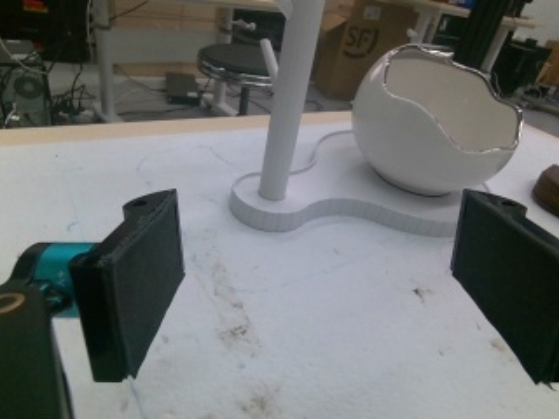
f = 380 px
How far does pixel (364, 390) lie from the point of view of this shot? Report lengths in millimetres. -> ~177 mm
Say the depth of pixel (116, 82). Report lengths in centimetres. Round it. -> ~219 cm
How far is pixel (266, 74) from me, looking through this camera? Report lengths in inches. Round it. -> ~43 in
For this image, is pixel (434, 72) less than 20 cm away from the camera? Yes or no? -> no
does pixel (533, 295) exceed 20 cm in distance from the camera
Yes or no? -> no
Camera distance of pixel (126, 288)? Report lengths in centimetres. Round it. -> ~7 cm
